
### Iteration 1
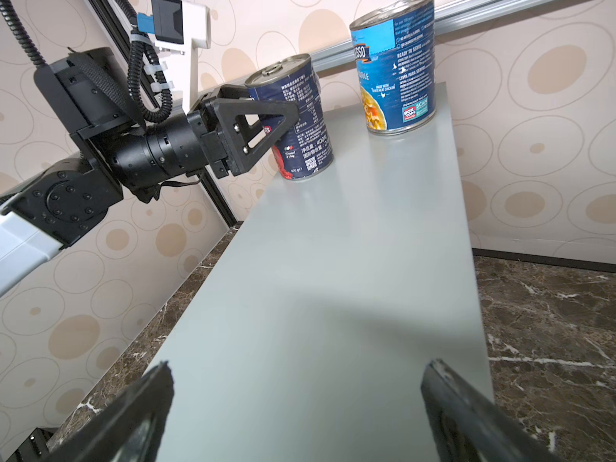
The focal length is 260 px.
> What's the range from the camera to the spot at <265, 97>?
26.1 centimeters
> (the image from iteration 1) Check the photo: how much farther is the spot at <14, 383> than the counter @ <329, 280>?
37.3 centimeters
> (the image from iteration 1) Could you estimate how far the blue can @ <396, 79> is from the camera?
27.4 centimeters

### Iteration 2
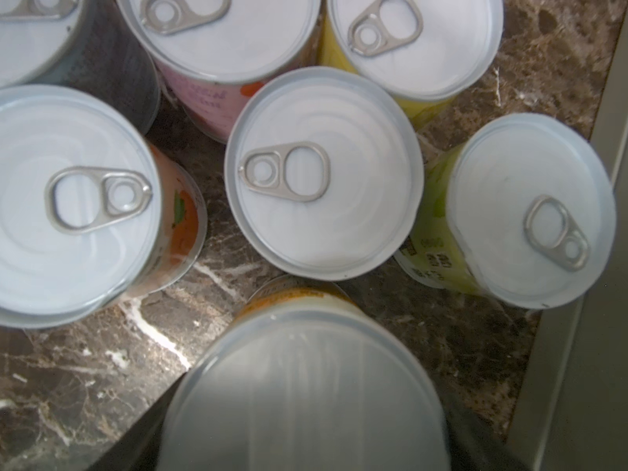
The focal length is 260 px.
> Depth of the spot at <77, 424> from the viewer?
13.7 centimeters
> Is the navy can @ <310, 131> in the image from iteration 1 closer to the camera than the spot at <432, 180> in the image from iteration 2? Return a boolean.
false
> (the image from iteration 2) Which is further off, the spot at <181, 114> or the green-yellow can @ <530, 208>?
the spot at <181, 114>

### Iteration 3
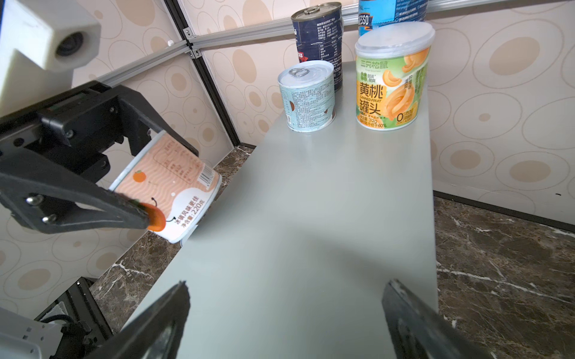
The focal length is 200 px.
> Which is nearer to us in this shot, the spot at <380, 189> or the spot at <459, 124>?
the spot at <380, 189>
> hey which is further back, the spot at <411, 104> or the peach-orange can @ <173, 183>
the spot at <411, 104>
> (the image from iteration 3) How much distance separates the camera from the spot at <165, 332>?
7.8 centimeters
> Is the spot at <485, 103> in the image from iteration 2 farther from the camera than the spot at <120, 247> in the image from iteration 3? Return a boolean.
false

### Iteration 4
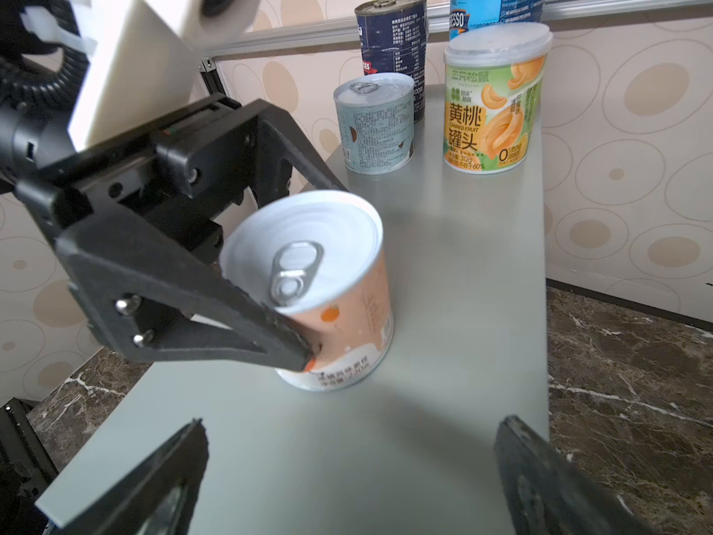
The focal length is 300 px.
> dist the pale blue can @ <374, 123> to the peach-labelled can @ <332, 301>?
19.9 centimeters
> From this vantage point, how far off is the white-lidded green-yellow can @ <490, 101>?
22.3 centimeters
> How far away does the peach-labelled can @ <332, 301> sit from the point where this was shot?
11.2 centimeters

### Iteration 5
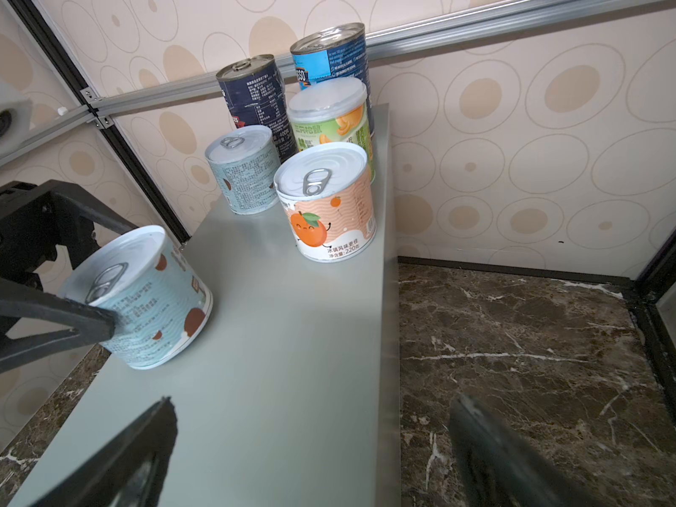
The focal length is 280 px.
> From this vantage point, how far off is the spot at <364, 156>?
21.6 centimeters
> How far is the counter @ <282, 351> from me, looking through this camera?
18.6 centimeters
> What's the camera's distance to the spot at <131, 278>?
15.8 centimeters
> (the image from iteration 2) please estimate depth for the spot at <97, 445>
13.8 centimeters

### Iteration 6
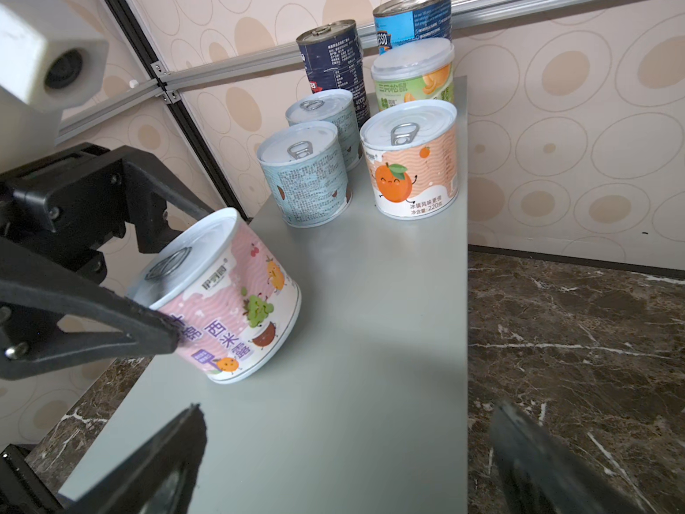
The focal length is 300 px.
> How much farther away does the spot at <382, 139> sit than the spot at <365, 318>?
3.5 centimeters
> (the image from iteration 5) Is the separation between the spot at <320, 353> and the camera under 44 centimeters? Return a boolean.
true
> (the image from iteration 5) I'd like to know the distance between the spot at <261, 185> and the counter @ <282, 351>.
17.2 centimeters
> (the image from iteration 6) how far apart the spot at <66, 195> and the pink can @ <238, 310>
10.0 centimeters
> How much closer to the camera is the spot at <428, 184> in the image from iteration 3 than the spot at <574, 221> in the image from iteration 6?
37.8 centimeters
